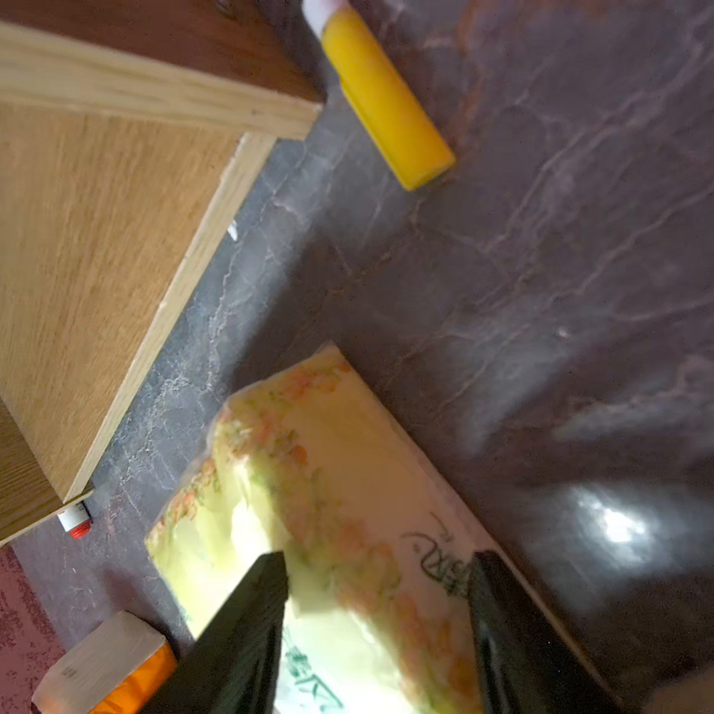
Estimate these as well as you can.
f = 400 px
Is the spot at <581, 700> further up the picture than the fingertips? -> No.
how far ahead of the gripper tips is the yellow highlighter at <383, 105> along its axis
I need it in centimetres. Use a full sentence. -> Looking down the gripper's axis, the fingertips are behind the yellow highlighter at <383, 105> by 4.1 centimetres.
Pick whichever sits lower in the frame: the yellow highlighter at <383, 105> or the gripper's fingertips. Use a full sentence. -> In the frame, the gripper's fingertips appear lower than the yellow highlighter at <383, 105>.
